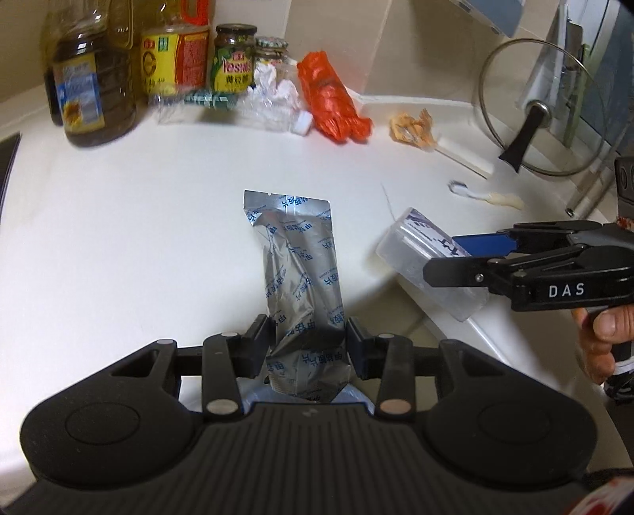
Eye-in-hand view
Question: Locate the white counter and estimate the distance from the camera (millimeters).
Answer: (139,246), 218 mm

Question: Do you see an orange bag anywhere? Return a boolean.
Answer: True

